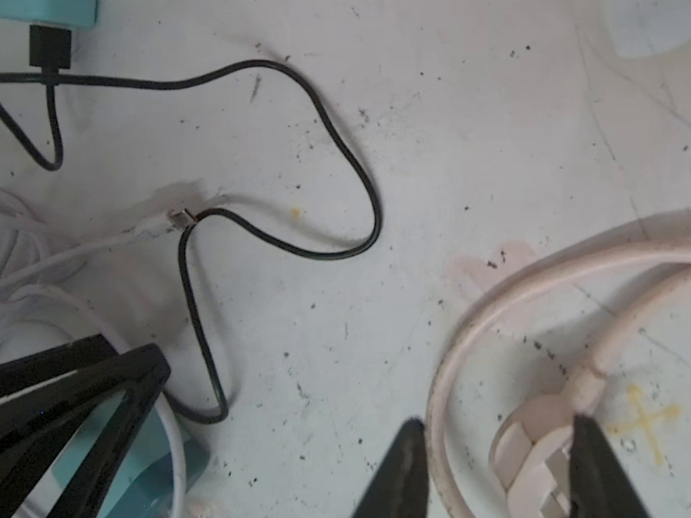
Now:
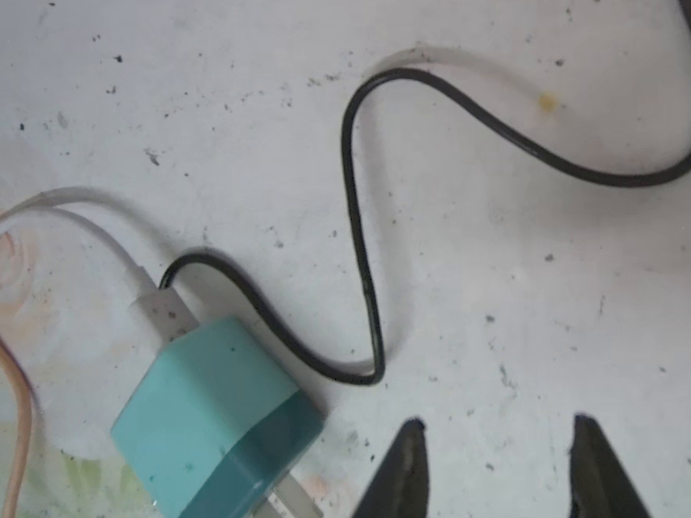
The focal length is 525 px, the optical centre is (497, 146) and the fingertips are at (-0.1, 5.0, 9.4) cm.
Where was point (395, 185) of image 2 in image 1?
[219, 280]
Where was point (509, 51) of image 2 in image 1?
[270, 185]
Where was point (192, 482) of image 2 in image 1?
[105, 506]
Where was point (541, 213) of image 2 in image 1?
[303, 279]
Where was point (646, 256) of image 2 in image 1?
[363, 292]
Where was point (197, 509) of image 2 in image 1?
out of view
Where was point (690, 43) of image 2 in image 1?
[356, 170]
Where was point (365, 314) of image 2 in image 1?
[208, 375]
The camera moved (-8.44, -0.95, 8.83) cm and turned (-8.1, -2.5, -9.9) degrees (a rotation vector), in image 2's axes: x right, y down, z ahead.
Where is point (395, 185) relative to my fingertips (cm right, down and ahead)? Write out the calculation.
Match in image 1: (219, 280)
Lens distortion: small
Without the rotation = (219, 280) rotated by (8.1, 2.5, 9.9) degrees = (241, 156)
Parallax in x = 241 − 395 = -154 px
Pixels from centre = 241 − 497 = -256 px
Depth = (focal length × move right − pixels from centre × move ahead) / parallax = (525 × (-8.44) − (-256) × 8.83) / (-154) = (-4431 − (-2260.48)) / (-154) = -2170.52 / (-154) = 14.1 cm
Right of the camera = (x − centre x) × depth / focal length = (395 − 497) × 14.1 / 525 = -2.7 cm
Down from the camera = (y − centre y) × depth / focal length = (185 − 146) × 14.1 / 525 = 1.0 cm
Offset = (right, down, depth) − fingertips = (-2.7, 1.0, 14.1) − (-0.1, 5.0, 9.4) = (-2.6, -4.0, 4.7) cm
Would closing now pinch that exact spot? no
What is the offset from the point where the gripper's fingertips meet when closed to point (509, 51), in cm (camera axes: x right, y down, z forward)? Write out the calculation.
Match in image 1: (270, 185)
Lens distortion: small
Without the rotation = (270, 185) rotated by (8.1, 2.5, 9.9) degrees = (299, 74)
Parallax in x = 299 − 509 = -210 px
Pixels from centre = 299 − 497 = -198 px
Depth = (focal length × move right − pixels from centre × move ahead) / parallax = (525 × (-8.44) − (-198) × 8.83) / (-210) = (-4431 − (-1748.34)) / (-210) = -2682.66 / (-210) = 12.8 cm
Right of the camera = (x − centre x) × depth / focal length = (509 − 497) × 12.8 / 525 = 0.3 cm
Down from the camera = (y − centre y) × depth / focal length = (51 − 146) × 12.8 / 525 = -2.3 cm
Offset = (right, down, depth) − fingertips = (0.3, -2.3, 12.8) − (-0.1, 5.0, 9.4) = (0.4, -7.3, 3.4) cm
Would closing now pinch that exact spot? no
